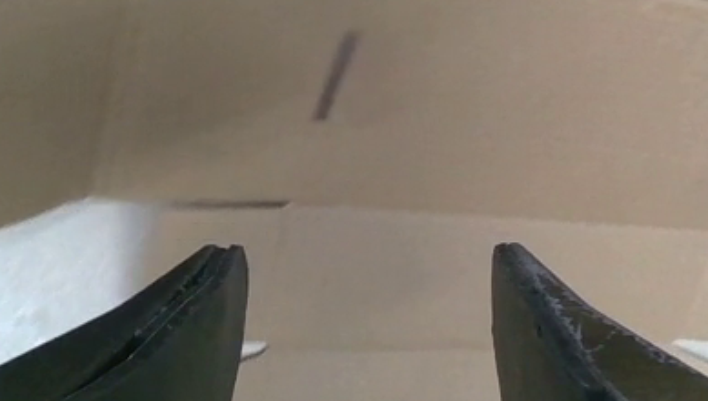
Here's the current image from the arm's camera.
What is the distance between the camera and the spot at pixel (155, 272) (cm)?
about 23.5 centimeters
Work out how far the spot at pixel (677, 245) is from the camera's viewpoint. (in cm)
about 29.5 centimeters
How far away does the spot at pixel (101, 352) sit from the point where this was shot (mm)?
about 93 millimeters
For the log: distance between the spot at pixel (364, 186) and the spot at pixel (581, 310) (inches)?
about 5.5 inches
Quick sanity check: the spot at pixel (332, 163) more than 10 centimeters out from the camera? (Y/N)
Y
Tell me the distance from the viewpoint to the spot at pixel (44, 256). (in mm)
about 223 millimeters
